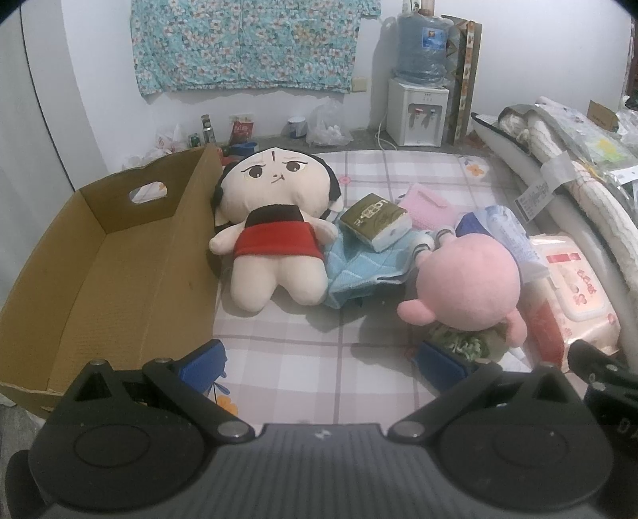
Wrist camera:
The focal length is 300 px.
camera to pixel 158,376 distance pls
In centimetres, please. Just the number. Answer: 8.1
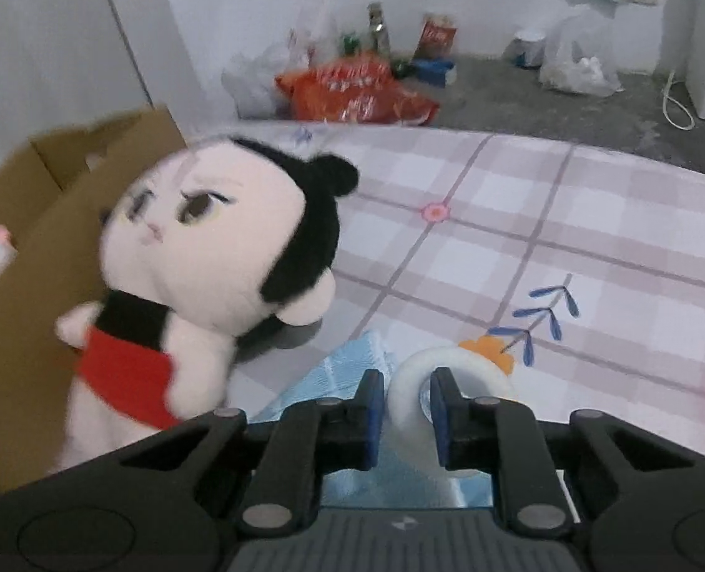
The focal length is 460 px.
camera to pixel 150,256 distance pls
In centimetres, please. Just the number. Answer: 23.0
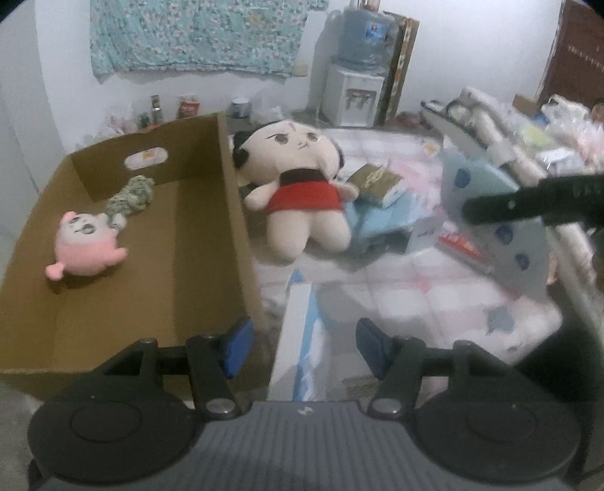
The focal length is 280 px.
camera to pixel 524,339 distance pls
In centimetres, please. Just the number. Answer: 29.7
